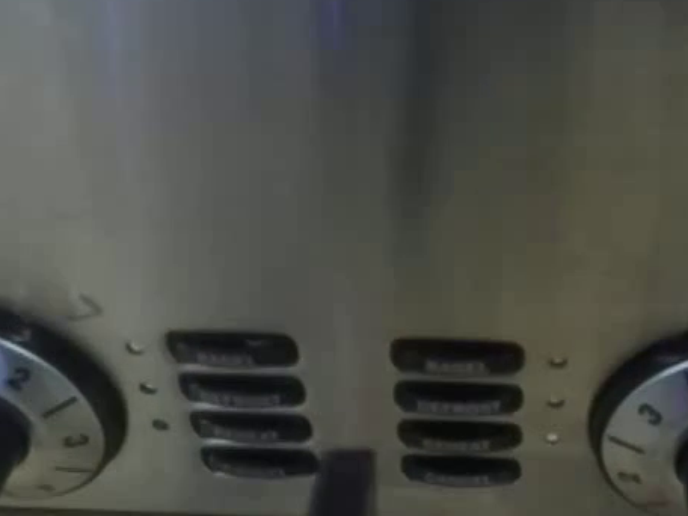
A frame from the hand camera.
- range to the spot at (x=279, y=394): 8.0 inches
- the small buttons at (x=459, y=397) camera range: 7.7 inches
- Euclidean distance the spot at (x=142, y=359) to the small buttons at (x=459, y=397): 2.3 inches
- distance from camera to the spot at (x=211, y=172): 6.8 inches
